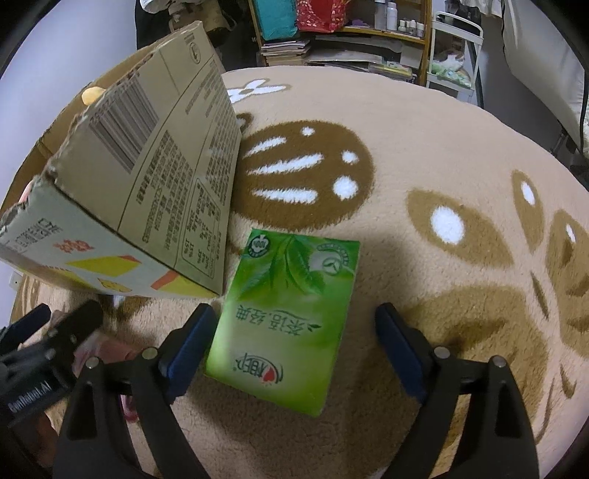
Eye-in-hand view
The photo places point x=310, y=424 at a depth of 3.4 in.
Point x=254, y=110 lies at roughly 8.1 in from the camera.
By my estimate, point x=377, y=221 is 5.2 in from the camera.
